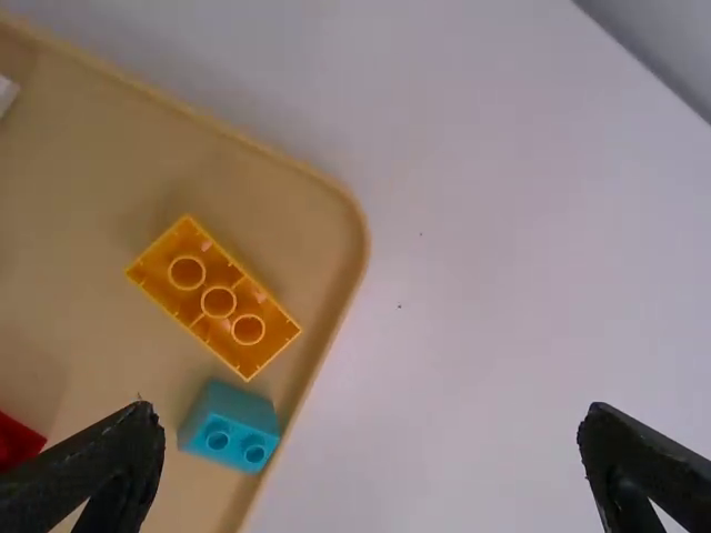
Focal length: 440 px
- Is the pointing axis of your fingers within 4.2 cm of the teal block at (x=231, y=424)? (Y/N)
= N
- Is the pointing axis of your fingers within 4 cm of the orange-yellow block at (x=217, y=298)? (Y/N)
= N
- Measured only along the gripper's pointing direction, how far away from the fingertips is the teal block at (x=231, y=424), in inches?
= 2.3
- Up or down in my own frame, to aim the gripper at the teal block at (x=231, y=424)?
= down
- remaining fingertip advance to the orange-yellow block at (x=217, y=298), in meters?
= 0.078
